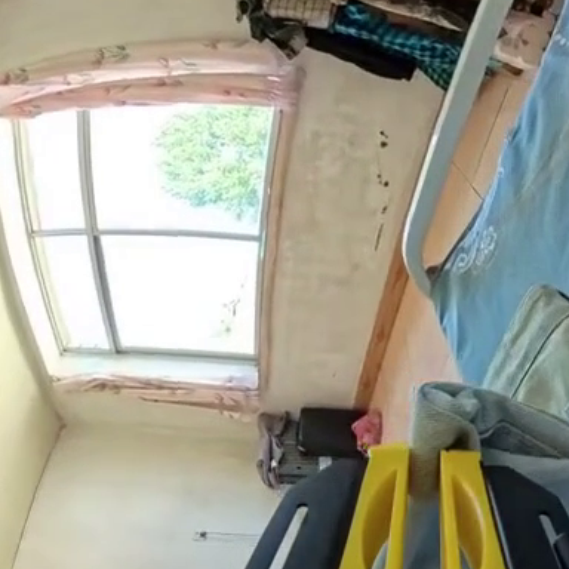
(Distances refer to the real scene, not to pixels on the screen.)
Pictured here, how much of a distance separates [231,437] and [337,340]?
6.064ft

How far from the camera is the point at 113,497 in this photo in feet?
13.640

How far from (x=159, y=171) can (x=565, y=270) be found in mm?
3641

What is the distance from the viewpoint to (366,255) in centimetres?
371.3

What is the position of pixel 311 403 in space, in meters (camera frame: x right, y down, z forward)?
(0.292, 1.331, 4.655)

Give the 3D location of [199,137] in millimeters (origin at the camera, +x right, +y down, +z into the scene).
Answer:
(-707, -1199, 3456)

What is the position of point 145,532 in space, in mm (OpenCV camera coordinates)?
(-1631, 2404, 3868)

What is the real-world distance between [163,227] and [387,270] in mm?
2036

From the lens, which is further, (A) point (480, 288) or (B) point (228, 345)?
(B) point (228, 345)

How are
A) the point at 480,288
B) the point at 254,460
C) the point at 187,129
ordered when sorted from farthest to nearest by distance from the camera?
the point at 254,460 > the point at 187,129 > the point at 480,288

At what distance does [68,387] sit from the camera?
453.0cm

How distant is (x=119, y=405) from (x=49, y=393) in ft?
2.903

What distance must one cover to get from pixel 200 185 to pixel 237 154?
41.7 centimetres

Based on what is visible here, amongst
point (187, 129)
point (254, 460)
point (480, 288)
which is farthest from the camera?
point (254, 460)

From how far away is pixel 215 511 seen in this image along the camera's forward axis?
414.1cm

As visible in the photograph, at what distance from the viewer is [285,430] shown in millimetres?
4622

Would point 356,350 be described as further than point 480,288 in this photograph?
Yes

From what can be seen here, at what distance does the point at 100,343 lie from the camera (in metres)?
4.741

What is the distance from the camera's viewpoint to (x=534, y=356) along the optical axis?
1.127 feet

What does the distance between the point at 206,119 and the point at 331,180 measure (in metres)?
1.087

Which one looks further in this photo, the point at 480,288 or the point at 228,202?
the point at 228,202

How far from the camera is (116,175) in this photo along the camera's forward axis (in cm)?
371.3

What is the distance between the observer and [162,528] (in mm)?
3922
